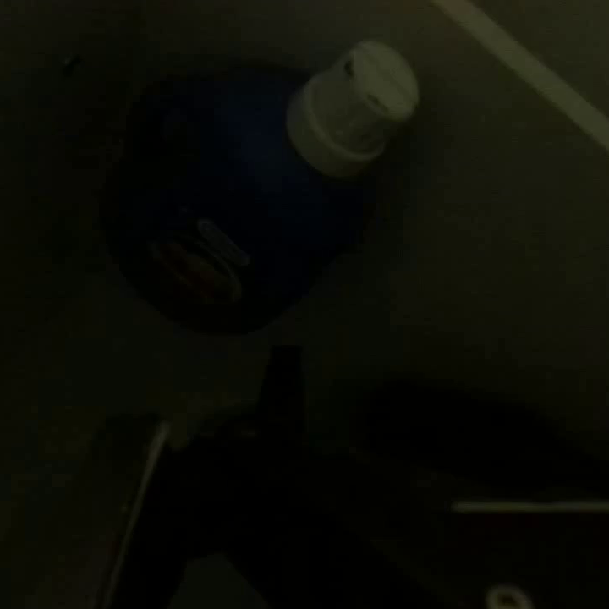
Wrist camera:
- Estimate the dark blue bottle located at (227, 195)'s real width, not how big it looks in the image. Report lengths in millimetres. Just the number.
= 78
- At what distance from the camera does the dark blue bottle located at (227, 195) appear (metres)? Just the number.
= 0.164
